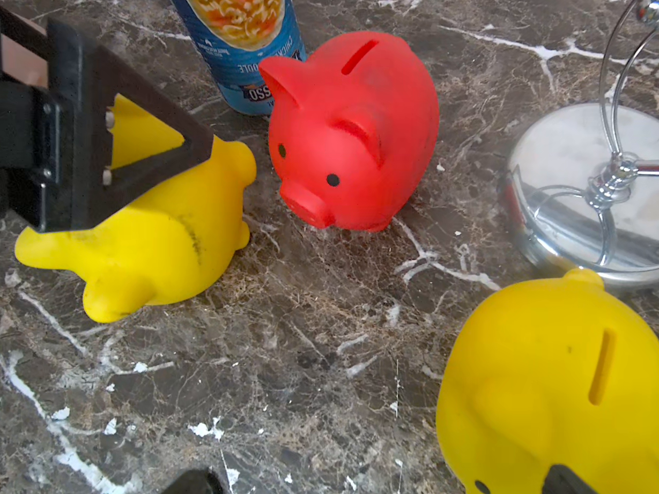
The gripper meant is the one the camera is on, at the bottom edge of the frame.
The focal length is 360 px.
The displacement from the fingertips to the tipped yellow pig at (157, 243) in the end-effector frame is 122 millimetres to the left, 18 millimetres up and 125 millimetres forward.
